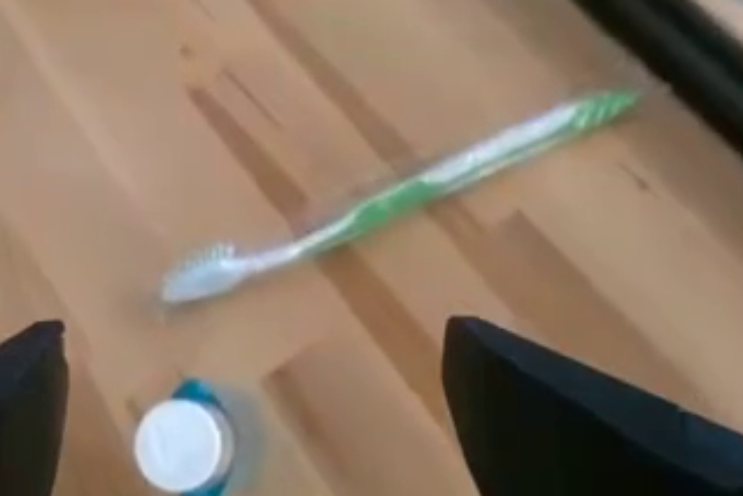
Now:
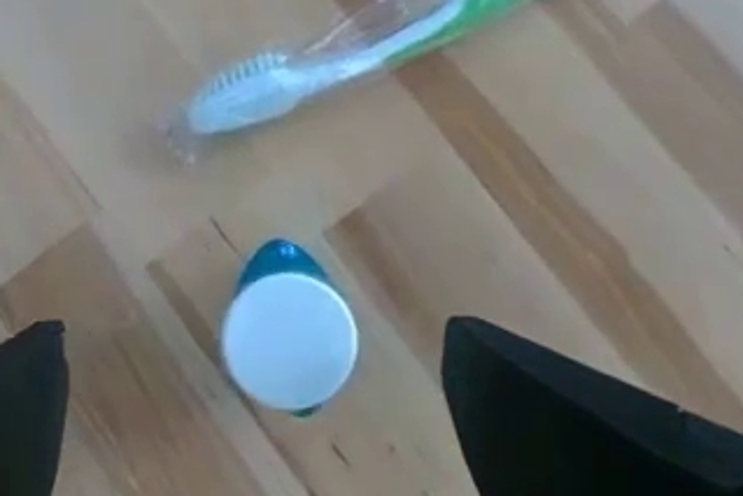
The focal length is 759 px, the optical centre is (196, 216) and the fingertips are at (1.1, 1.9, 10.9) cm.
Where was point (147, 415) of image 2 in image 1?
out of view
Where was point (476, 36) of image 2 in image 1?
[375, 235]
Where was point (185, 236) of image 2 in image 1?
[154, 378]
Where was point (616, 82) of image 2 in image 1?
[481, 273]
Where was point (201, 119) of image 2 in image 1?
[169, 292]
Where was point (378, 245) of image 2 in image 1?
[300, 392]
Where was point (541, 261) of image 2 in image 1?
[424, 410]
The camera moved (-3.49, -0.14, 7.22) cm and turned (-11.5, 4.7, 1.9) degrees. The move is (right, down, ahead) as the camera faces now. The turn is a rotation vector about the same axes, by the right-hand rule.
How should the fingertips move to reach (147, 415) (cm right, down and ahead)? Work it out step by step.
Match in image 1: out of view, so can't triangulate
Depth ≈ 21.7 cm
Right of the camera = (x - centre x) × depth / focal length = (147 - 196) × 21.7 / 759 = -1.4 cm
Down from the camera = (y - centre y) × depth / focal length = (415 - 216) × 21.7 / 759 = 5.7 cm
From the fingertips = (right, down, depth) - fingertips = (-1.4, 5.7, 21.7) - (1.1, 1.9, 10.9) = (-2.5, 3.8, 10.8) cm
If I closed now, would that point be between the fingertips? no
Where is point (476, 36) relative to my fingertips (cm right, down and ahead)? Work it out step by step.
Match in image 1: (375, 235)
Lens distortion: small
With the camera's turn undone = (375, 235) rotated by (11.5, -4.7, -1.9) degrees = (310, 77)
Disparity in x = 310 - 476 = -166 px
Pixels from centre = 310 - 196 = 114 px
Depth = (focal length × move right - pixels from centre × move ahead) / disparity = (759 × (-3.49) - 114 × 7.22) / (-166) = (-2648.91 - 823.08) / (-166) = -3471.99 / (-166) = 20.9 cm
Right of the camera = (x - centre x) × depth / focal length = (476 - 196) × 20.9 / 759 = 7.7 cm
Down from the camera = (y - centre y) × depth / focal length = (36 - 216) × 20.9 / 759 = -5.0 cm
From the fingertips = (right, down, depth) - fingertips = (7.7, -5.0, 20.9) - (1.1, 1.9, 10.9) = (6.6, -6.9, 10.0) cm
If I closed now, would that point be between the fingertips? no
